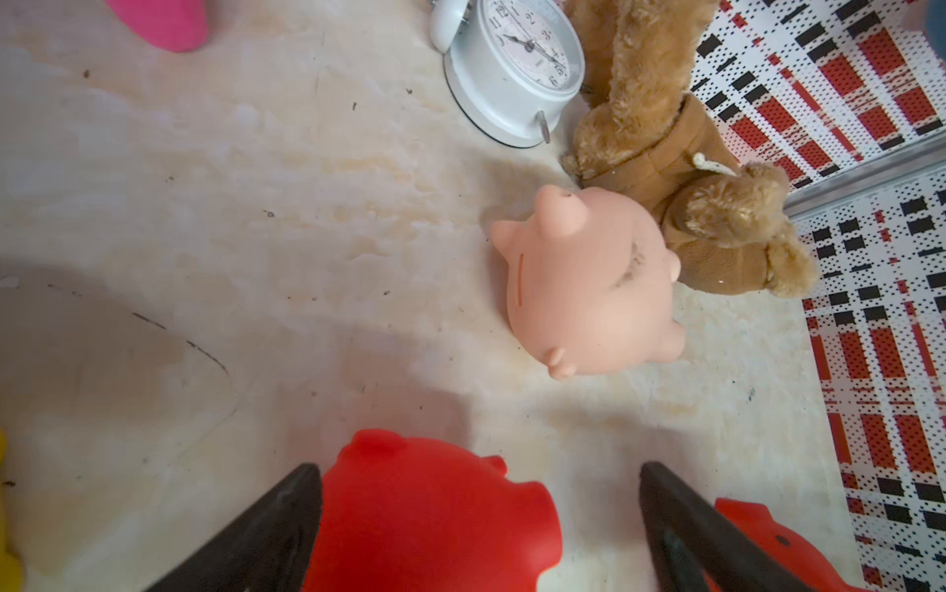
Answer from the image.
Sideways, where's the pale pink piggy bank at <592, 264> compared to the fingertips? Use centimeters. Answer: right: 6.3
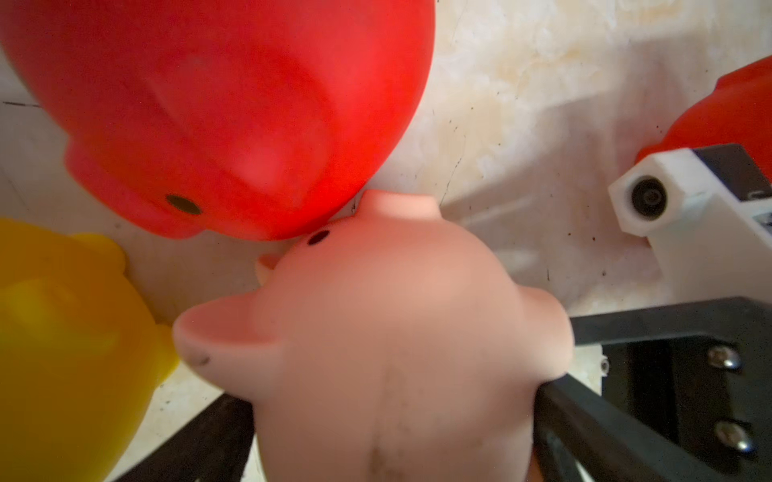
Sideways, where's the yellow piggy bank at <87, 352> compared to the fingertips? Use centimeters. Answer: left: 8.0
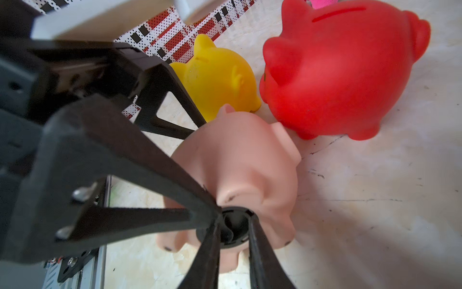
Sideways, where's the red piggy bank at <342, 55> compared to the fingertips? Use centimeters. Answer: right: 7.2
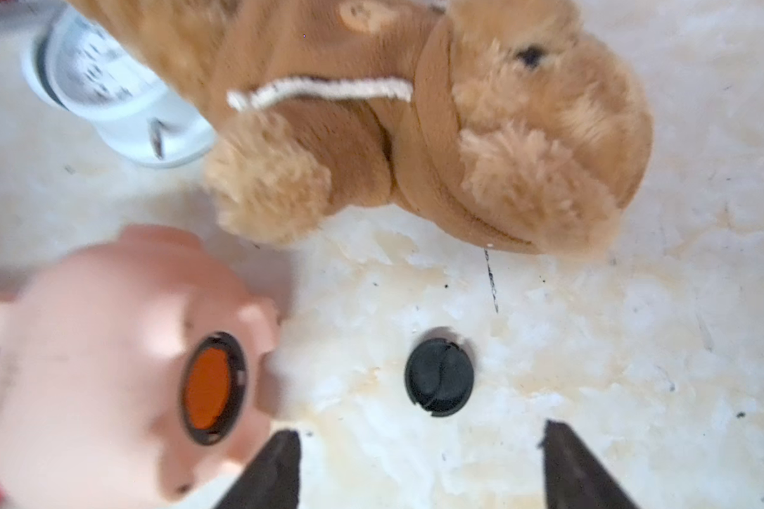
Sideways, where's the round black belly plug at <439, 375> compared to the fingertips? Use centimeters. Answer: right: 1.1
